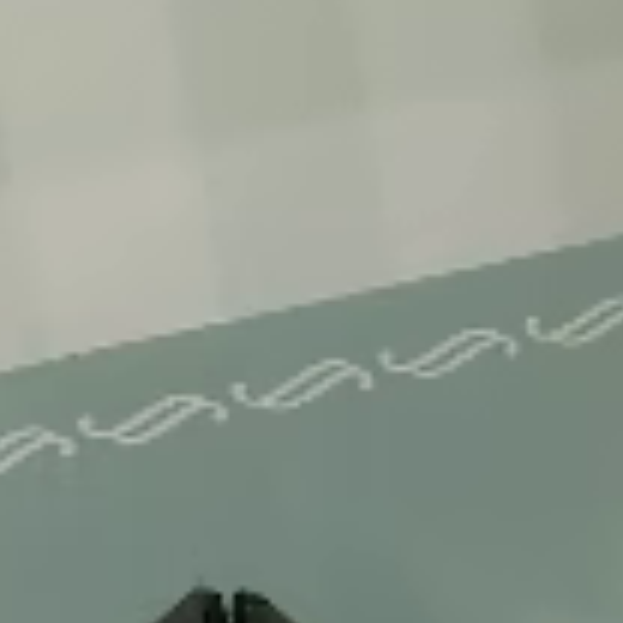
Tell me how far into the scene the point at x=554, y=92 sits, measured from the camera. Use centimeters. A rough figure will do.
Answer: Somewhere near 32 centimeters.
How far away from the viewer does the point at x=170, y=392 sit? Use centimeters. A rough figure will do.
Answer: Maybe 32 centimeters.
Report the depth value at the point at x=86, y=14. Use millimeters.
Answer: Depth: 301 millimeters.
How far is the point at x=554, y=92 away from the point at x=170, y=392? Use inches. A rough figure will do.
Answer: Approximately 4 inches.
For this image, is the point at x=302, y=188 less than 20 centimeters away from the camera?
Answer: no
